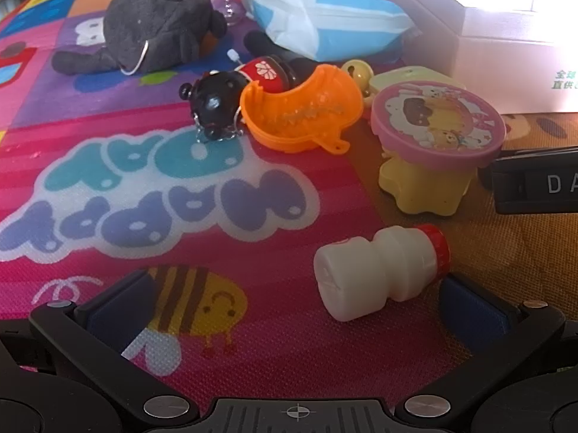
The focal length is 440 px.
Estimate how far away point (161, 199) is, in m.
0.191
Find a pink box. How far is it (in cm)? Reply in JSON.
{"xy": [523, 32], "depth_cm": 21.4}
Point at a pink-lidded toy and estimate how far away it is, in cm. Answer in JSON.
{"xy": [437, 131], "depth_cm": 15.8}
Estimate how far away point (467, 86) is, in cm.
23.2
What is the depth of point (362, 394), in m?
0.122
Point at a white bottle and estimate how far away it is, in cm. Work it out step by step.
Position in the image: (358, 272)
Opposite edges: (374, 236), (392, 298)
Apparent size = √((392 - 374)² + (298 - 236)²) = 65 px
True size ≈ 2.1 cm
Depth = focal length · true size / apparent size = 440 · 2.1 / 65 = 14.2 cm
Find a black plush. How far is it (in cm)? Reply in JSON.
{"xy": [164, 11], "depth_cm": 25.3}
